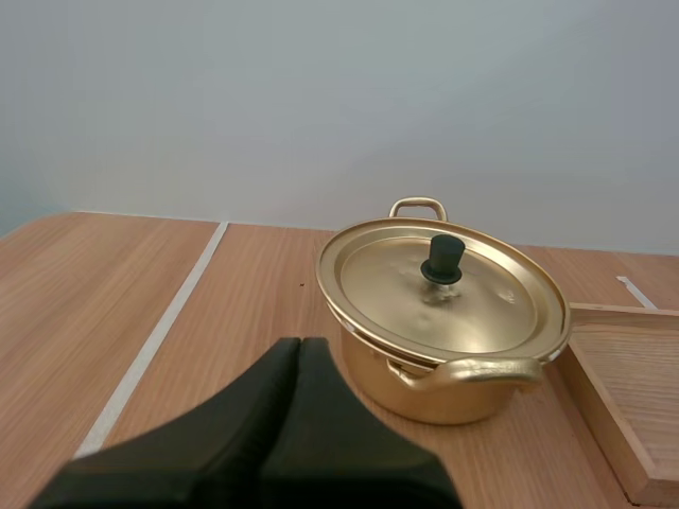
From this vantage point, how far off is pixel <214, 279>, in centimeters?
39.9 centimeters.
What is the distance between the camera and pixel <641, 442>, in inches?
10.2 inches.
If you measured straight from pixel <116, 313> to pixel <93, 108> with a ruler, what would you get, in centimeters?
23.2 centimeters.
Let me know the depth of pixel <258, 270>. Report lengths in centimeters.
41.6 centimeters.
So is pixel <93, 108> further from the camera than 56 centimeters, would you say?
No.
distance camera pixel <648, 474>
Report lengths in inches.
8.8 inches.
